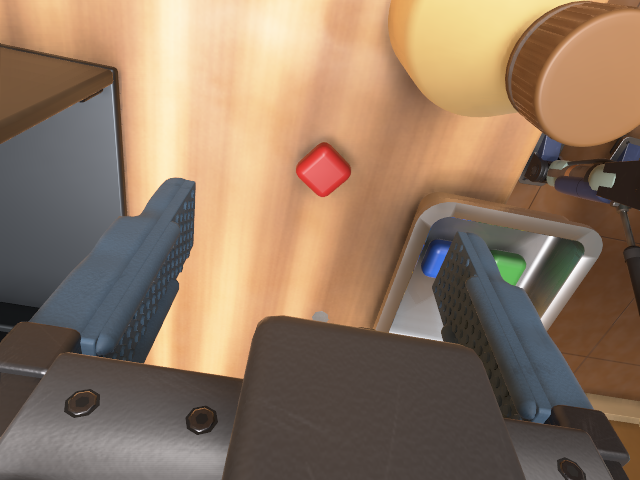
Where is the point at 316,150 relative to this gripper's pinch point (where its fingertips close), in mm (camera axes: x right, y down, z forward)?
(-3, -45, 57)

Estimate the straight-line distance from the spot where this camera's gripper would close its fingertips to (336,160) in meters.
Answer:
0.071

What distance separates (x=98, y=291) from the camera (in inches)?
3.70

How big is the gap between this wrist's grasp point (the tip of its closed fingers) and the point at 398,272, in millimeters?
90

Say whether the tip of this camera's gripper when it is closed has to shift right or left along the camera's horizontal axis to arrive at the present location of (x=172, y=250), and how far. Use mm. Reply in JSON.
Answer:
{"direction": "left", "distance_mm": 47}

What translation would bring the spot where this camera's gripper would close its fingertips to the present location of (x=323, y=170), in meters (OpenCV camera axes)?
(0.001, -0.035, 0.060)

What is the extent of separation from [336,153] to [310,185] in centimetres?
2.2

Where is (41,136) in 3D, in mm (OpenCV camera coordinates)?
(-145, -54, 220)

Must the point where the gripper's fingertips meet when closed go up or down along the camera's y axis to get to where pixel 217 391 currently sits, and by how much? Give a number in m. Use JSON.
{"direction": "down", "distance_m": 0.026}

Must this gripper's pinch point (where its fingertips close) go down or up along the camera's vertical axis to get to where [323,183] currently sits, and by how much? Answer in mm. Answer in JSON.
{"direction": "up", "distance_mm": 29}

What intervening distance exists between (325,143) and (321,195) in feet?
0.091

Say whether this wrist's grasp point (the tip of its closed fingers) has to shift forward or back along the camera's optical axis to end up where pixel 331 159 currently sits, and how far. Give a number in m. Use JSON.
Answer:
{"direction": "forward", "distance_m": 0.057}

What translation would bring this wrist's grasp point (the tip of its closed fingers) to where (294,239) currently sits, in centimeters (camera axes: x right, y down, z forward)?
(-1.7, 0.1, 10.0)

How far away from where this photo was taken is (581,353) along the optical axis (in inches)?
55.68

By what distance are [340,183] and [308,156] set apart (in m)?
0.022

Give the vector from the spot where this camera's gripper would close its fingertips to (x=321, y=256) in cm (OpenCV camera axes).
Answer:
(0.0, 1.1, 10.6)

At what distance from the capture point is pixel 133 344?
0.107m

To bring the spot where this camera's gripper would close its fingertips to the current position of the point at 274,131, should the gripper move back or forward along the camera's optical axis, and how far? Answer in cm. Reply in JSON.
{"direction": "forward", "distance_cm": 6.3}

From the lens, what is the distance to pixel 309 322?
2.19 inches

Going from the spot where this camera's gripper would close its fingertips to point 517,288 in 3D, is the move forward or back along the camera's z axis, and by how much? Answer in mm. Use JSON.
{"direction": "back", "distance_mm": 29}
